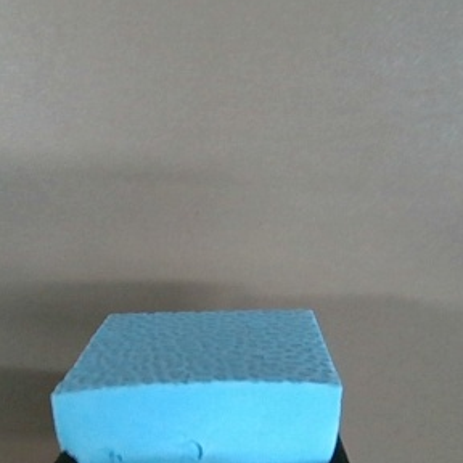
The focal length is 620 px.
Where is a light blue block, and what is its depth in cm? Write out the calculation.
Location: (200, 418)
Edge pixels: (74, 456), (330, 456)
Apparent span = 330 − 74 = 256 px
Actual span ≈ 5.4 cm
Depth = focal length × actual span / apparent span = 620 × 5.4 / 256 = 13.1 cm
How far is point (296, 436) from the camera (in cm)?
12.3
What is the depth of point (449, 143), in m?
0.241
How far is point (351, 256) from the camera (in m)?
0.249
